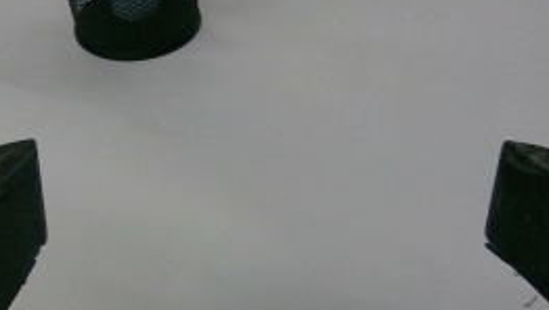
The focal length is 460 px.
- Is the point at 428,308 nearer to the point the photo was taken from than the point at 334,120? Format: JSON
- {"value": true}
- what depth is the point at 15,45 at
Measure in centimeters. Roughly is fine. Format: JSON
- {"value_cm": 27}
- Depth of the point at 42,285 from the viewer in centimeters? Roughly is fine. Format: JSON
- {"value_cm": 17}
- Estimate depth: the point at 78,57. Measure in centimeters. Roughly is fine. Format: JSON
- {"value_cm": 26}
